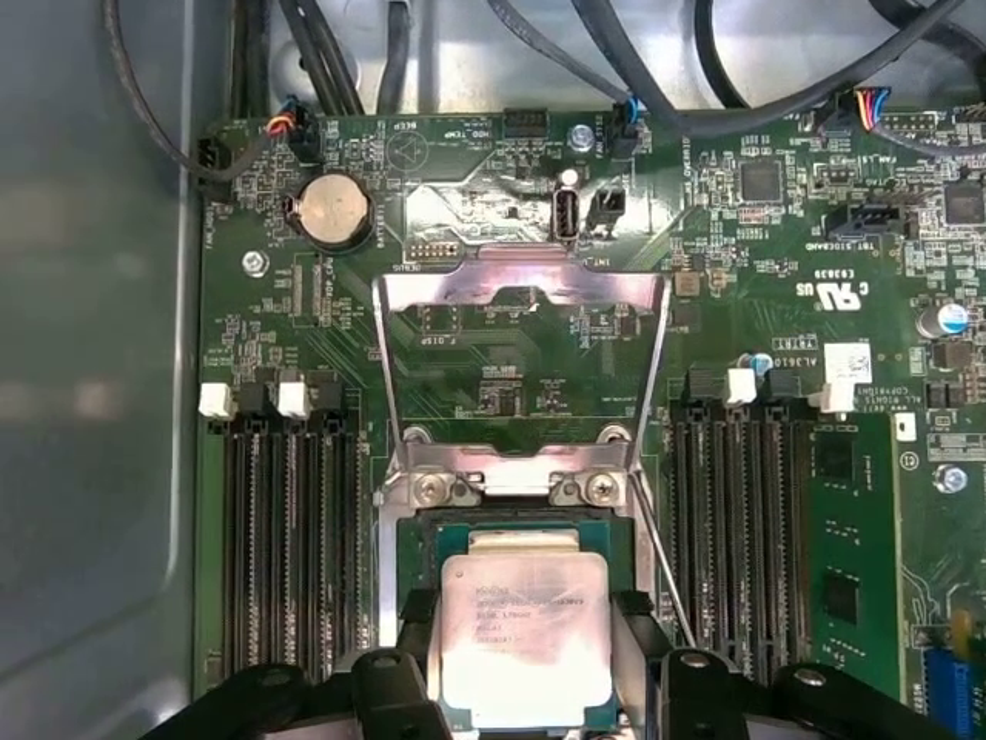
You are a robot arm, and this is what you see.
* **object width the chip near column 758, row 176 (centimetres):** 1
* **the chip near column 758, row 176 distance from viewpoint (centimetres):** 17
